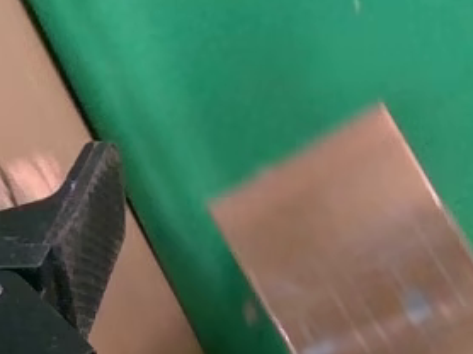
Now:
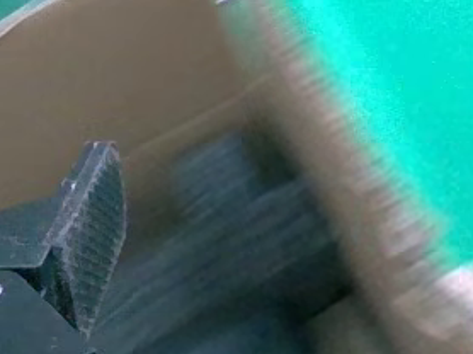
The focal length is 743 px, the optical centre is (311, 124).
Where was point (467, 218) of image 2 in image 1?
[186, 80]
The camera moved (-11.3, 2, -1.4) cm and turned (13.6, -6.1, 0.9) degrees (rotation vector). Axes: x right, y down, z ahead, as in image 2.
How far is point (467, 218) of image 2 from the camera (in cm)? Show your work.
Same point in image 1: (186, 80)
Lens distortion: small
Corrected for the turn = (186, 80) rotated by (-13.6, 6.1, -0.9) degrees = (266, 259)
Shift in x = 266 - 467 = -201 px
Pixels from centre = 266 - 311 = -45 px
Depth = (focal length * move right - pixels from centre * move ahead) / shift = (743 * (-11.3) - (-45) * (-1.4)) / (-201) = (-8395.9 - 63) / (-201) = -8458.9 / (-201) = 42.1 cm
